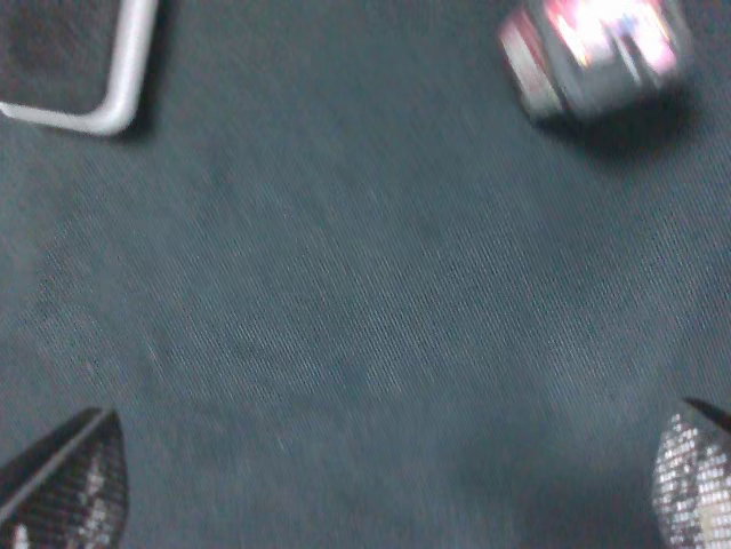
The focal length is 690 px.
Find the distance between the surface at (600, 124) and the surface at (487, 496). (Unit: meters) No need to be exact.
0.19
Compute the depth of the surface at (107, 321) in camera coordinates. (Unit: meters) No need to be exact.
0.34
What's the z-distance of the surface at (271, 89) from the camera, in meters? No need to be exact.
0.32
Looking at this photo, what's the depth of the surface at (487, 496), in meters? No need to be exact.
0.35
